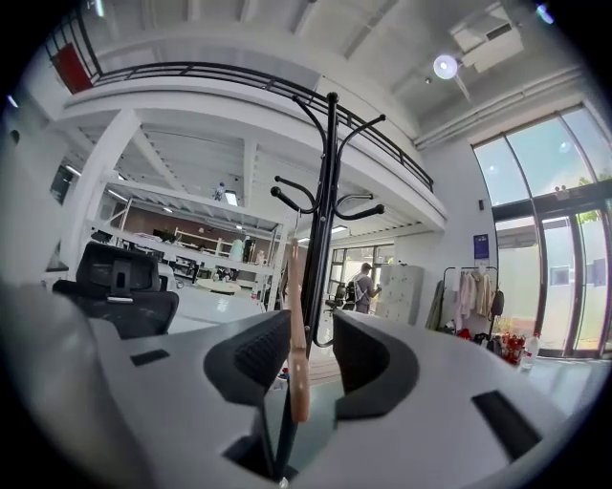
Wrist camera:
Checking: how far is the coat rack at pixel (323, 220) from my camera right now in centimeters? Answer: 32.5 centimeters.
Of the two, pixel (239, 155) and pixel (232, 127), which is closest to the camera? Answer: Pixel (232, 127).
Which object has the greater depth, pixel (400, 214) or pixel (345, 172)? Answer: Pixel (400, 214).
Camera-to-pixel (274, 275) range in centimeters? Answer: 110.3 centimeters.
